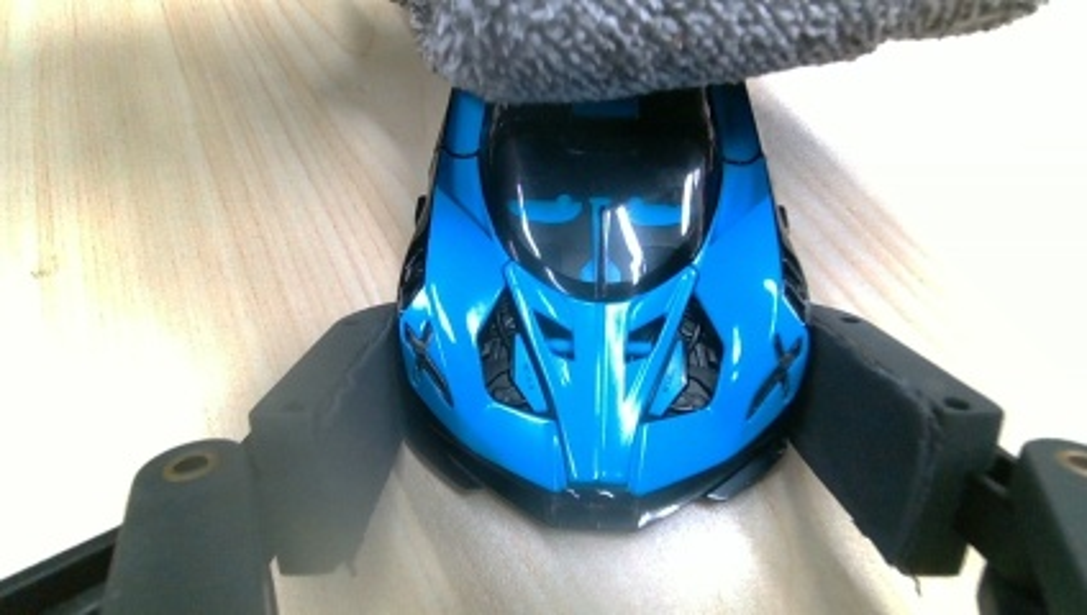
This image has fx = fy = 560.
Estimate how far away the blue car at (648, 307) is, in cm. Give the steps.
Real size ≈ 5.8 cm
Endpoints: (400, 312), (805, 304)
Size in pixels = √((805 - 400)² + (312 - 304)²) = 405 px
Distance = focal length · real size / size in pixels = 560 · 5.8 / 405 = 8.0 cm
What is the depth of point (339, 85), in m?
0.151
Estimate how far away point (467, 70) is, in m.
0.073
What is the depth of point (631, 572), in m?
0.090
